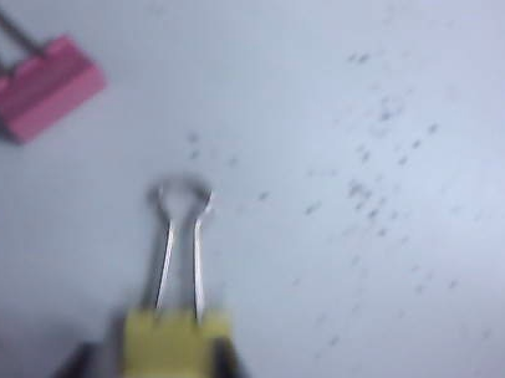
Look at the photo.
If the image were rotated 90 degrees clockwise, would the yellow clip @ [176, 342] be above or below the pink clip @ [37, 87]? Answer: below
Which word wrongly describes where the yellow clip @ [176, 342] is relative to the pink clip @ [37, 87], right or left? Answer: left
